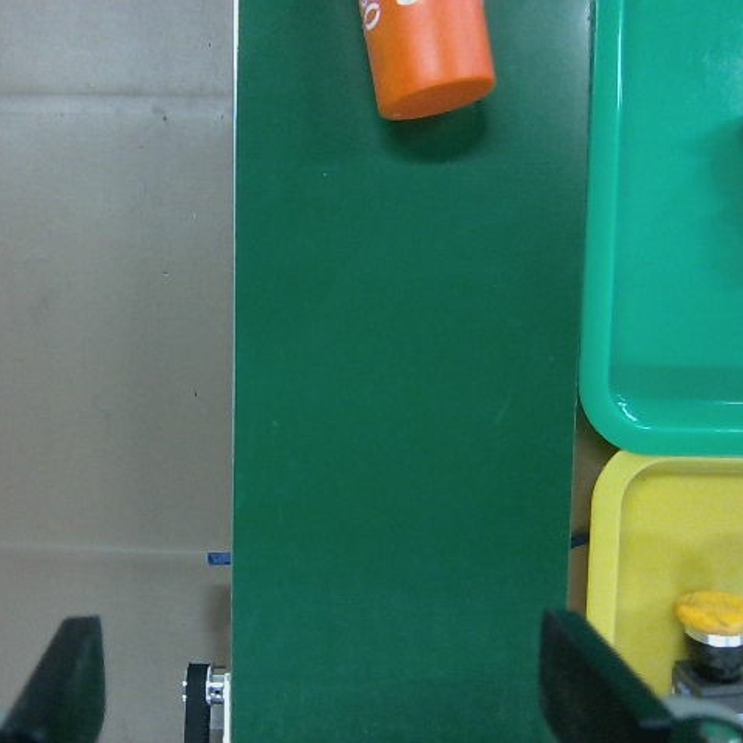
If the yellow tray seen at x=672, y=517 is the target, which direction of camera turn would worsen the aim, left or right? left
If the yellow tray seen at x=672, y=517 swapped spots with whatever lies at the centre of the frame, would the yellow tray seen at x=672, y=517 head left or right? left
